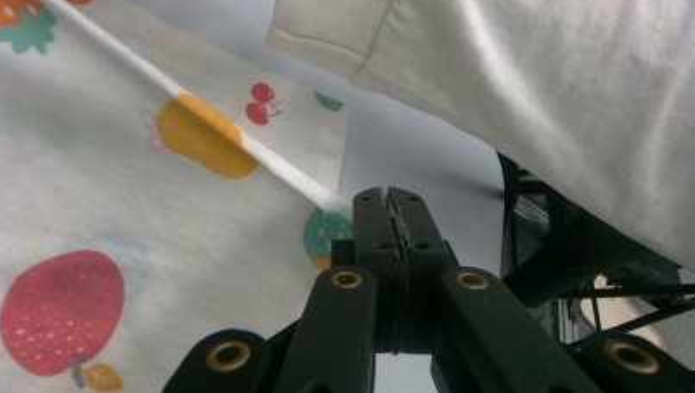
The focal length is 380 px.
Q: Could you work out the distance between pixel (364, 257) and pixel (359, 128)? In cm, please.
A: 18.0 centimetres.
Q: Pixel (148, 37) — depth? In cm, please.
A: 21.0 centimetres.
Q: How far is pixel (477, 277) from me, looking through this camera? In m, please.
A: 0.072 metres.
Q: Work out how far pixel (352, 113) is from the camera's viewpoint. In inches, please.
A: 10.0 inches.
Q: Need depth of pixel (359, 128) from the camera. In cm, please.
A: 25.0 centimetres.
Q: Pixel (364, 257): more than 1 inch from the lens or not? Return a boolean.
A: True
